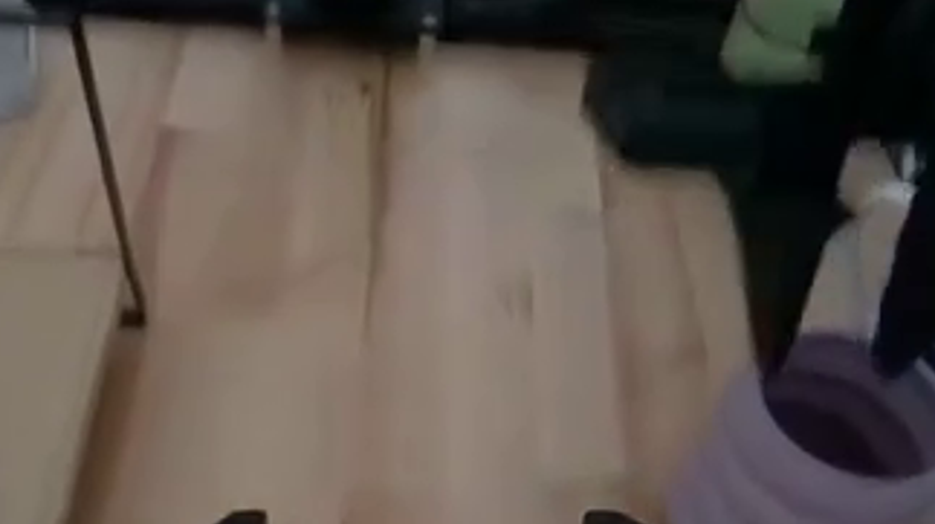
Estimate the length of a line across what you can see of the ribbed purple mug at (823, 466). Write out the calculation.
Actual span ≈ 8.3 cm
Edges: (722, 408), (912, 518)
Span in pixels = √((912 − 722)² + (518 − 408)²) = 220 px
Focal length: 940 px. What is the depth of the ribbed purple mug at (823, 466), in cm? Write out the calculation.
Depth = focal length × actual span / span in pixels = 940 × 8.3 / 220 = 35.5 cm
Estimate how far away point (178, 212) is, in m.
0.557
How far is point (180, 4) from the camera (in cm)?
66.9
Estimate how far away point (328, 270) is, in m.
0.535
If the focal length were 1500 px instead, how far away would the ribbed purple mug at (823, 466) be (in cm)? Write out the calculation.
Depth = focal length × actual span / span in pixels = 1500 × 8.3 / 220 = 56.6 cm
